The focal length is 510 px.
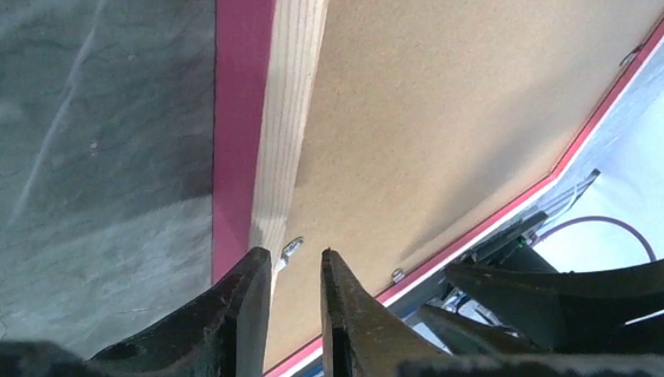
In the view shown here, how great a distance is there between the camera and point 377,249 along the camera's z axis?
0.270 metres

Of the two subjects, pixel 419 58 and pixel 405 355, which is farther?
pixel 419 58

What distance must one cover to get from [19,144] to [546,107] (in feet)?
0.918

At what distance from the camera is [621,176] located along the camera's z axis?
0.762 metres

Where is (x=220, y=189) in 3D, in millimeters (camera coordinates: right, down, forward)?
(-33, 0, 152)

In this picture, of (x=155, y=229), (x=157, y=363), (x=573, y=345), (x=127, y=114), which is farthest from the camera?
(x=573, y=345)

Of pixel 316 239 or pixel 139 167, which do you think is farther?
pixel 316 239

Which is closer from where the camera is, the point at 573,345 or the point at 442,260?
the point at 573,345

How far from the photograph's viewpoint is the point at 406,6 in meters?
0.142

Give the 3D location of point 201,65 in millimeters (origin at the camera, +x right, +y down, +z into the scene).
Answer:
(-31, -29, 119)

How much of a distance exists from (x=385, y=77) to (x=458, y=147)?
0.324 ft

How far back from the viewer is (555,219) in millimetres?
785

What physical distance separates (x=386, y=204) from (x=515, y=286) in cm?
9.3

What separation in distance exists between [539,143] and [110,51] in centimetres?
31.3

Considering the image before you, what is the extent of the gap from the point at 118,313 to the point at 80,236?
0.047 metres

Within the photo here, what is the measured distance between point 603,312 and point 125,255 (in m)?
0.219

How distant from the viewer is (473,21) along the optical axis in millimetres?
173

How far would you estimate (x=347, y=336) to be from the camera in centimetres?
8.3

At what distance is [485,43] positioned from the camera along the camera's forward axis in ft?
0.624

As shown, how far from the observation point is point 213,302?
0.320ft

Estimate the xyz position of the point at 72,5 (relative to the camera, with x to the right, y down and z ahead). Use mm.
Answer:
(-46, -33, 89)

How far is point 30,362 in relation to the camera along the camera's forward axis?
33 mm

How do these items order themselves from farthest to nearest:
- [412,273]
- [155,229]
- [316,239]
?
[412,273]
[316,239]
[155,229]
